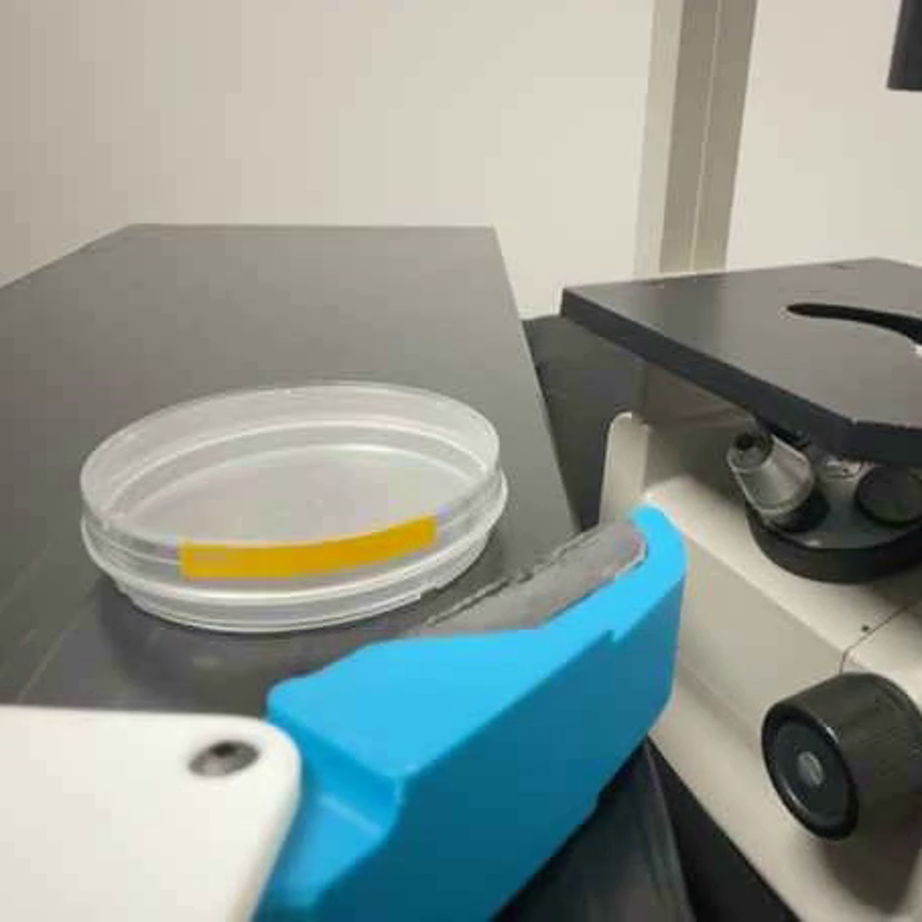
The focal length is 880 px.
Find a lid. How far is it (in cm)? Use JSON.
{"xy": [287, 455], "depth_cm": 25.0}
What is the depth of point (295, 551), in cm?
16.8
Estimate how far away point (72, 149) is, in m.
1.034
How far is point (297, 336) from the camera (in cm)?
38.2
